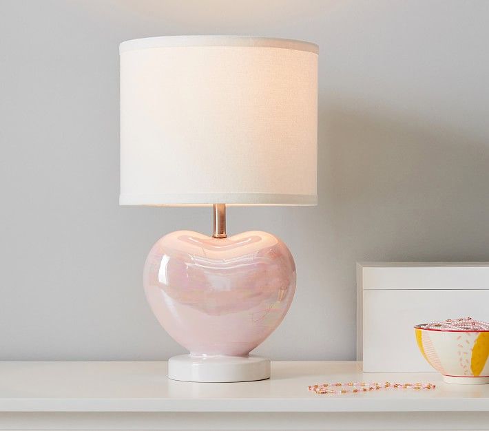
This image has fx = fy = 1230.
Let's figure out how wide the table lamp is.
About 0.23 metres.
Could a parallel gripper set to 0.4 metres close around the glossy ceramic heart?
Yep.
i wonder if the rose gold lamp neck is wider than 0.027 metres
Nope.
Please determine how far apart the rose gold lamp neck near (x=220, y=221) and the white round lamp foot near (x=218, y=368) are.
About 0.19 metres.
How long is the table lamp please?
About 0.42 metres.
